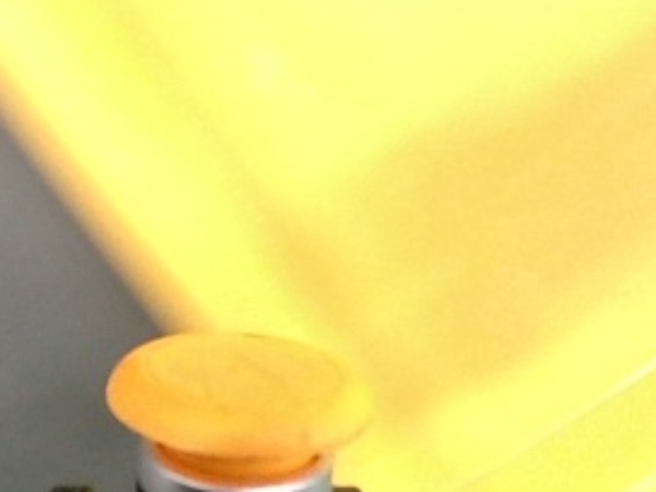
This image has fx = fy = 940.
<question>Estimate, in the real 3D scene, the distance from point (630,297) to point (628,157). (Unit: centimetres) Number only.</question>
<answer>4.4</answer>
<question>Estimate, in the real 3D scene, the distance from point (83,61) to point (360,353). (Unit: centimetres) Number only.</question>
<answer>11.7</answer>
<question>Estimate, in the real 3D scene, the distance from point (114,391) to point (637,283). (Unit: centimetres) Number only.</question>
<answer>19.8</answer>
<question>how much farther is point (83,61) compared to point (114,391)
(Unit: centimetres) Number only.</question>
<answer>8.5</answer>
<question>What's the range from the camera to point (630,297) in centimetres? Number only.</question>
<answer>28.7</answer>
<question>I want to know how far point (329,321) is from the camera. (Unit: centimetres) Number only.</question>
<answer>27.0</answer>
<question>how far away is point (628,157) from the camera in this shot
(Unit: centimetres) Number only.</question>
<answer>27.2</answer>
<question>is point (360,353) closer than 60 centimeters to the camera</question>
<answer>yes</answer>
